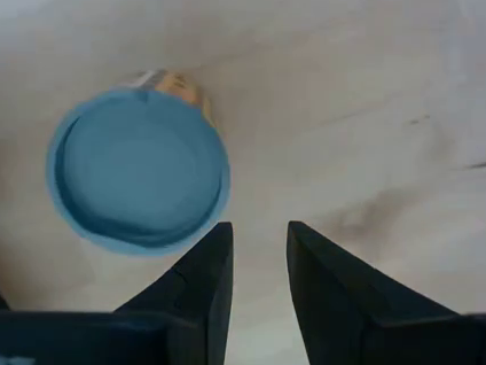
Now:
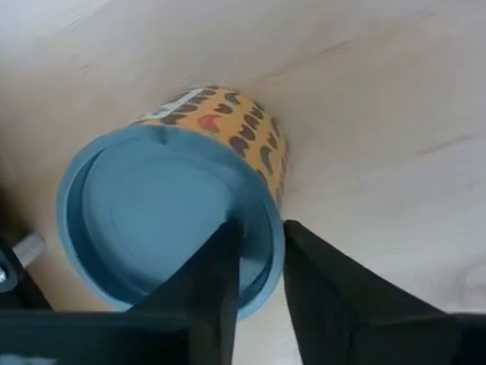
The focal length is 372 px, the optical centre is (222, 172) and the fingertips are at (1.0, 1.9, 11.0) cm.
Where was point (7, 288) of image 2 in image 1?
out of view
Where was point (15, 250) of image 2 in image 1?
out of view
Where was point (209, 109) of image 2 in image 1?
[170, 83]
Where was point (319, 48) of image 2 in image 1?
[241, 49]
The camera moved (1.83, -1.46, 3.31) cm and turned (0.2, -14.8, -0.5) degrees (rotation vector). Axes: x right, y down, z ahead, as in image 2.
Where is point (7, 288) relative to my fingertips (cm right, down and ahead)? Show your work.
Match in image 1: out of view, so can't triangulate
Estimated depth ≈ 16.0 cm
Right of the camera = (x - centre x) · depth / focal length = (7 - 222) · 16.0 / 372 = -9.2 cm
Down from the camera = (y - centre y) · depth / focal length = (288 - 172) · 16.0 / 372 = 5.0 cm
Offset = (right, down, depth) - fingertips = (-9.2, 5.0, 16.0) - (1.0, 1.9, 11.0) = (-10.2, 3.1, 5.0) cm
Between the fingers? no
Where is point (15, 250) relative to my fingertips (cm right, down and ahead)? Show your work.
Match in image 1: out of view, so can't triangulate
Estimated depth ≈ 17.1 cm
Right of the camera = (x - centre x) · depth / focal length = (15 - 222) · 17.1 / 372 = -9.5 cm
Down from the camera = (y - centre y) · depth / focal length = (250 - 172) · 17.1 / 372 = 3.6 cm
Offset = (right, down, depth) - fingertips = (-9.5, 3.6, 17.1) - (1.0, 1.9, 11.0) = (-10.5, 1.7, 6.1) cm
Between the fingers? no
